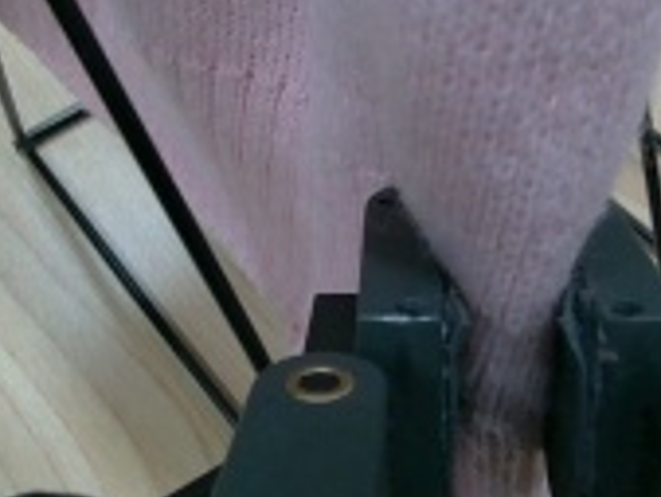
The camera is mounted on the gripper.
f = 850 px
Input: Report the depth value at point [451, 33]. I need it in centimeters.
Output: Roughly 7.0 centimeters.
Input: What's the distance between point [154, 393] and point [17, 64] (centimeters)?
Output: Estimated: 13.2 centimeters.
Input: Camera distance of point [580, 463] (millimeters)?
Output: Approximately 80 millimeters.
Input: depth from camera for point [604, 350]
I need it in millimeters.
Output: About 77 millimeters from the camera.
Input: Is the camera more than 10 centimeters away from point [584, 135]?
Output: no
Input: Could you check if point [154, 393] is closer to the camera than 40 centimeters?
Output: yes
